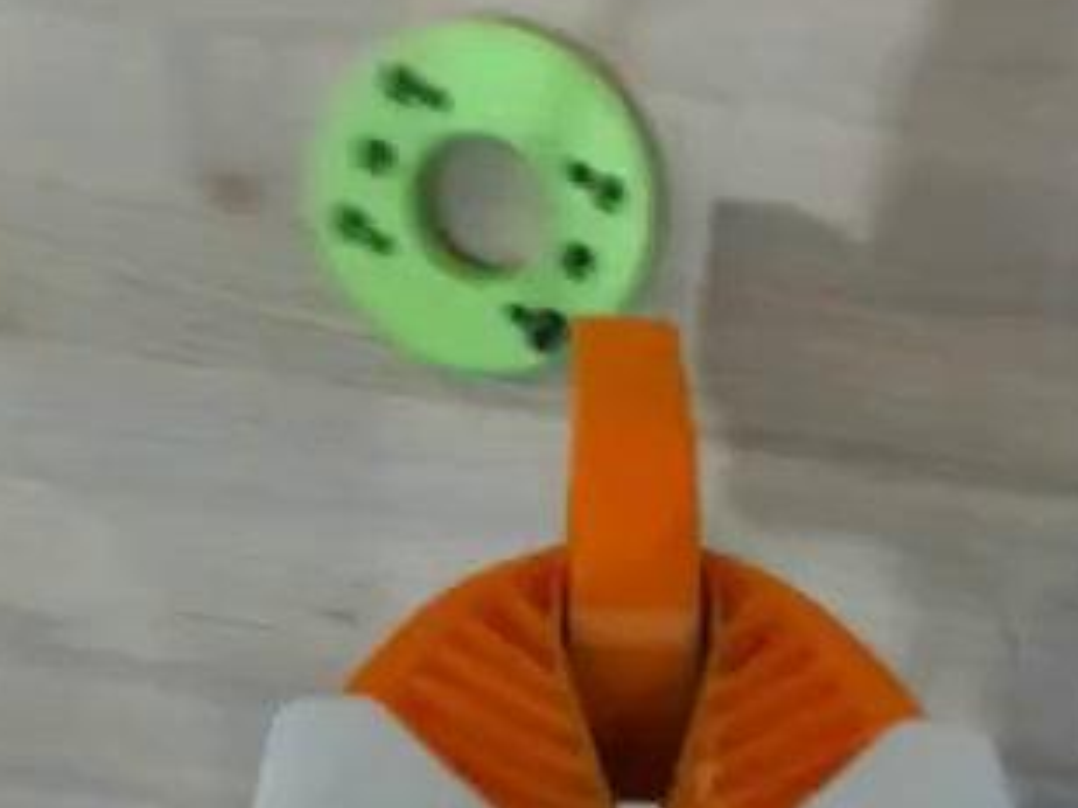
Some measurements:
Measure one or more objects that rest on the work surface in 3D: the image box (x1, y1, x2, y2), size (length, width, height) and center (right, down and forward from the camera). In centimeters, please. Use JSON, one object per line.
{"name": "green plastic disc", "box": [308, 17, 662, 374], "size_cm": [8.7, 8.6, 2.0], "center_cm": [-1.3, -5.5, 34.8]}

